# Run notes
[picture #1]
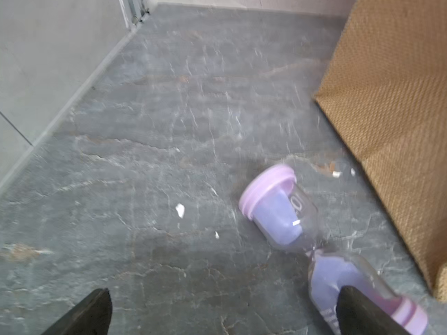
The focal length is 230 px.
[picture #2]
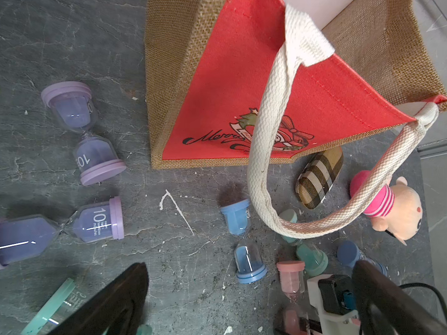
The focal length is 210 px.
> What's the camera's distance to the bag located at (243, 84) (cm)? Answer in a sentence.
From the viewpoint of this photo, the bag located at (243, 84) is 17.9 centimeters away.
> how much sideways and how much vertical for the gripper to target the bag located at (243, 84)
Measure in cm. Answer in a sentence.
The in-plane displacement between the gripper axis and the bag located at (243, 84) amounts to 0.6 centimeters to the left and 5.8 centimeters up.
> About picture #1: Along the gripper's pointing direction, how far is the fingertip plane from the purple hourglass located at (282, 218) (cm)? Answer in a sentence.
The approach depth from the fingertips to the purple hourglass located at (282, 218) is about 5.5 centimeters.
